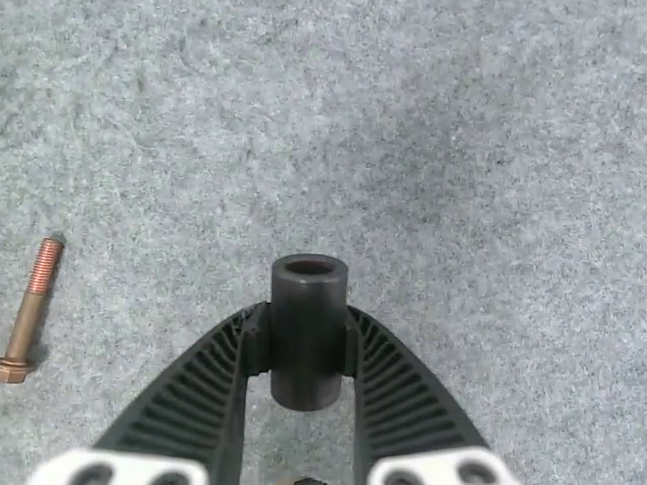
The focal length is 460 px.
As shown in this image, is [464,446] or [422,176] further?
[422,176]

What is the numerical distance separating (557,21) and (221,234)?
235 mm

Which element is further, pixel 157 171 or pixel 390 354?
pixel 157 171

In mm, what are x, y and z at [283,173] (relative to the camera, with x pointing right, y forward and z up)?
(-23, 262, 39)

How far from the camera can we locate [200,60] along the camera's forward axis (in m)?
0.26

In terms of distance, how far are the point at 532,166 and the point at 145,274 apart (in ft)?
0.75

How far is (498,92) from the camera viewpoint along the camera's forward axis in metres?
0.27

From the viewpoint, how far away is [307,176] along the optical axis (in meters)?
0.26

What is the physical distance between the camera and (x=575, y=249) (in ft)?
0.87

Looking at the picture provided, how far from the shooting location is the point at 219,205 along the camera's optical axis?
0.851 ft

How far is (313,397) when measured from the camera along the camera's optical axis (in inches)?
5.00

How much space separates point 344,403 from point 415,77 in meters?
0.19

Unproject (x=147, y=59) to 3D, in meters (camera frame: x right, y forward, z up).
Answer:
(-0.098, 0.262, 0.103)

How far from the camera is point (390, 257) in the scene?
262mm

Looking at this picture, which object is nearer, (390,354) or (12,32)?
(390,354)

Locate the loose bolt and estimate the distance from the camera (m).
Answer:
[31, 313], 0.245 m

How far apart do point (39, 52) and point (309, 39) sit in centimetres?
15.1

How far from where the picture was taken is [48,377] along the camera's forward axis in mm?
250

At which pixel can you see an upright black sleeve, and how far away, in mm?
[308,328], 121 mm
